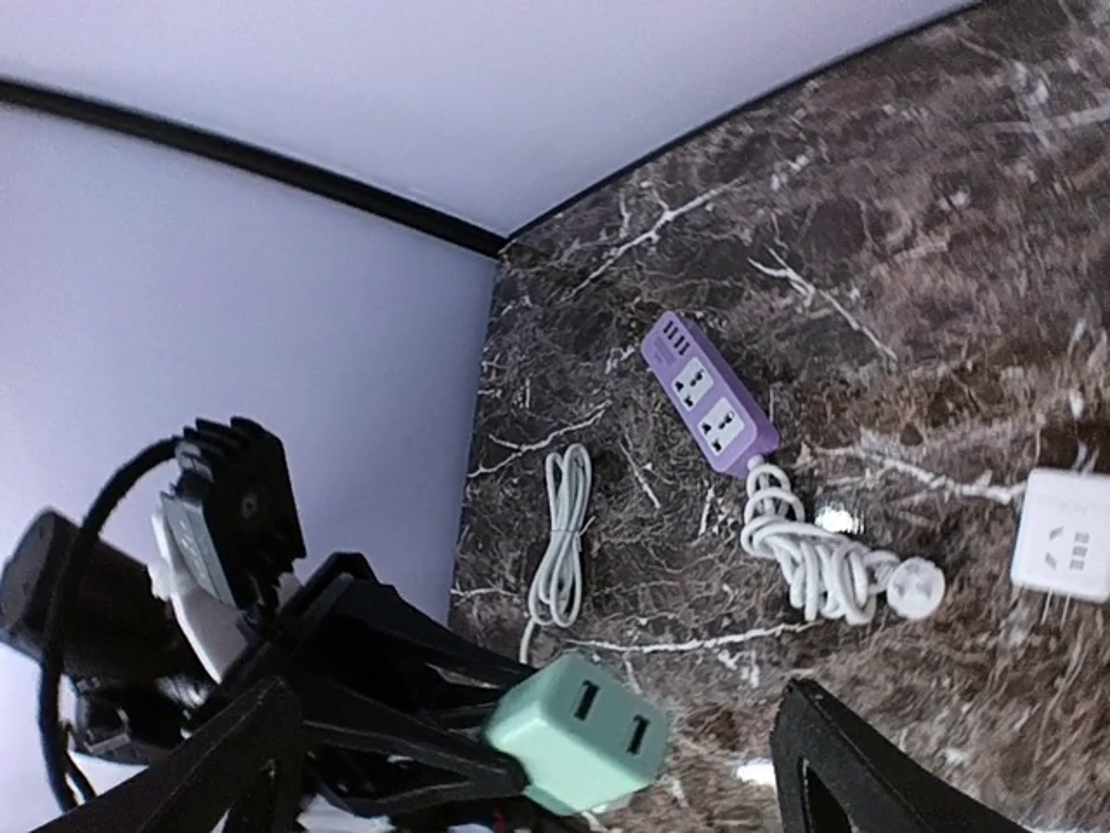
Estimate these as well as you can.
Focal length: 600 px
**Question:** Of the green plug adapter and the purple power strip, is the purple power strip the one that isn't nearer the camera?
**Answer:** Yes

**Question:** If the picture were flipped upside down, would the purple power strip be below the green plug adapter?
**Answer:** Yes

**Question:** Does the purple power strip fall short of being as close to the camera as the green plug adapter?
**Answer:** Yes

